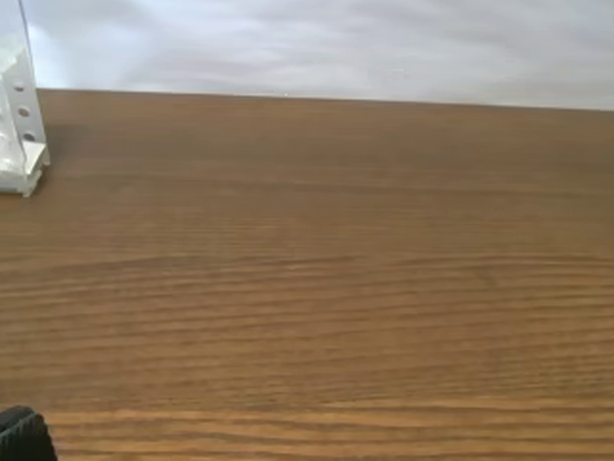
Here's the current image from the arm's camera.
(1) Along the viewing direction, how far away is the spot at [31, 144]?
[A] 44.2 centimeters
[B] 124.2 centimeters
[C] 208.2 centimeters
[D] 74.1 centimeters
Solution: [A] 44.2 centimeters
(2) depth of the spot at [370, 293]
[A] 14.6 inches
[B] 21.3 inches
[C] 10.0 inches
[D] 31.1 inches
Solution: [A] 14.6 inches
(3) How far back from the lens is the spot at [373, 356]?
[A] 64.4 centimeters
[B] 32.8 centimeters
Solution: [B] 32.8 centimeters
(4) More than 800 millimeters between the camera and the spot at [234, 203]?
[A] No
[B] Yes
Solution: [A] No
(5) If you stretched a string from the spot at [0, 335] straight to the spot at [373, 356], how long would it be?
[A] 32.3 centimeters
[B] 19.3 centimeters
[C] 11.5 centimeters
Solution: [B] 19.3 centimeters
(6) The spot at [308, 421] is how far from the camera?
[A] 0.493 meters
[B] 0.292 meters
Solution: [B] 0.292 meters
